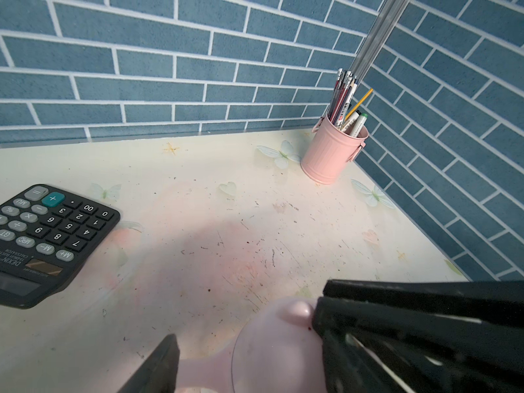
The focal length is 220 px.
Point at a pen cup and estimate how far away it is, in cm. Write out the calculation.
Position in the image: (334, 149)
Opposite edges: (322, 183), (341, 131)
Apparent size = √((341 - 322)² + (183 - 131)²) = 55 px
Actual size ≈ 11.2 cm
Distance = focal length × actual size / apparent size = 220 × 11.2 / 55 = 44.8 cm
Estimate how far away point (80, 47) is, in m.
0.312
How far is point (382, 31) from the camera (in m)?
0.515
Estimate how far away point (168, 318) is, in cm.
25.2
